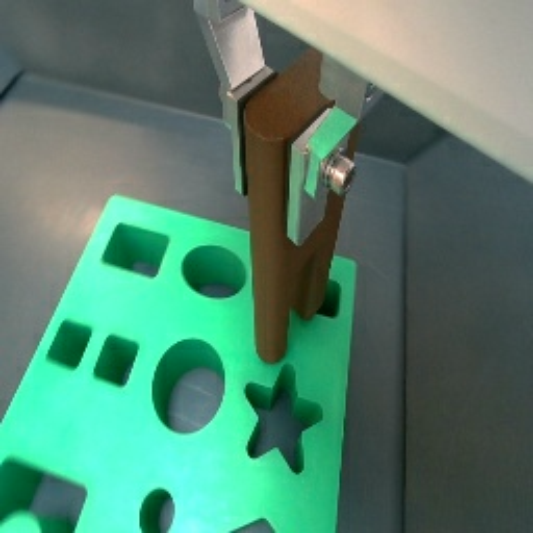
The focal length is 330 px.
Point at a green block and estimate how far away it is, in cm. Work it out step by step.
Position in the image: (138, 313)
Edges: (31, 362), (344, 387)
Size in the image = √((344 - 31)² + (387 - 362)²) = 314 px
Real size ≈ 23.2 cm
Depth = focal length × real size / size in the image = 330 × 23.2 / 314 = 24.4 cm
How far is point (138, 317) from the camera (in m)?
0.26
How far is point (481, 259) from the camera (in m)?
0.27
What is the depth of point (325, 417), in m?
0.23
